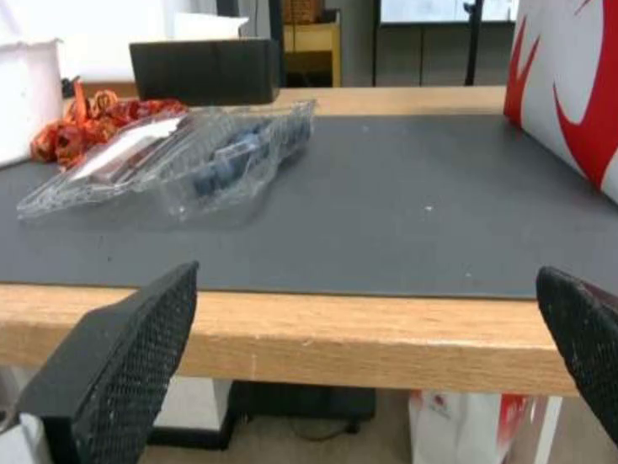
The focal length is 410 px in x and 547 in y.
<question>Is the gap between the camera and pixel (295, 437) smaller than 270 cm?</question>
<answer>Yes.</answer>
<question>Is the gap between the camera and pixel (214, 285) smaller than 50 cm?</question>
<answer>Yes.</answer>
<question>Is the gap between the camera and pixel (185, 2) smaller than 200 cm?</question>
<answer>Yes.</answer>
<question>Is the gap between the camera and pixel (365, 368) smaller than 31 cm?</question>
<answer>Yes.</answer>
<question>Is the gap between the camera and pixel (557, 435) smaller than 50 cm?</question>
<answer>No.</answer>
